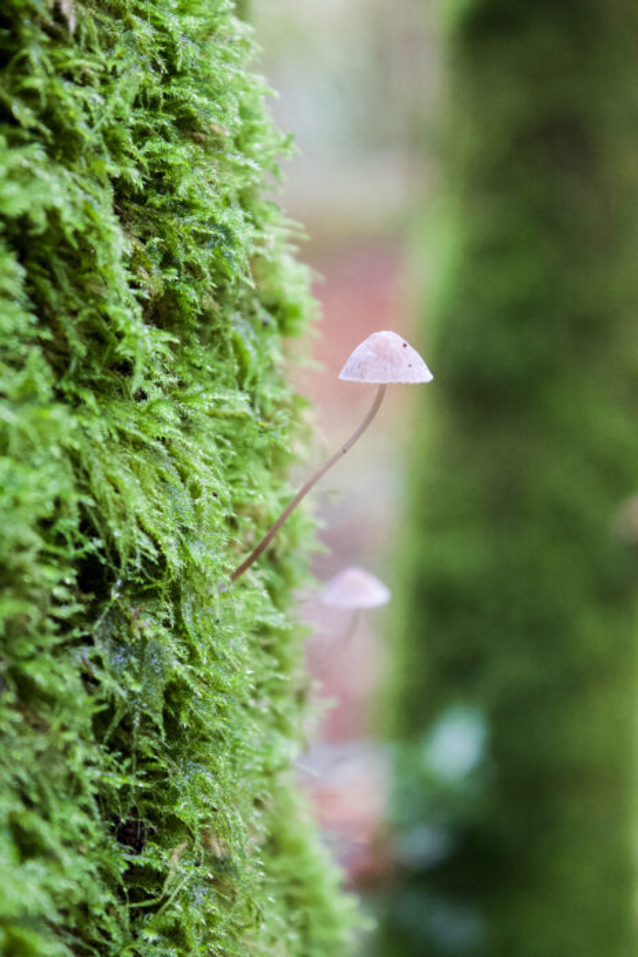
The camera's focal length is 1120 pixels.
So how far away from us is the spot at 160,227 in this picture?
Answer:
Estimated at 4.3 inches.
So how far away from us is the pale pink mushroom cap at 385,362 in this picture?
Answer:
Estimated at 4.8 inches.
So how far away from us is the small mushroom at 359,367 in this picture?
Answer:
Estimated at 4.8 inches.
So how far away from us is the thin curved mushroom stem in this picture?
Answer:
Estimated at 4.7 inches.
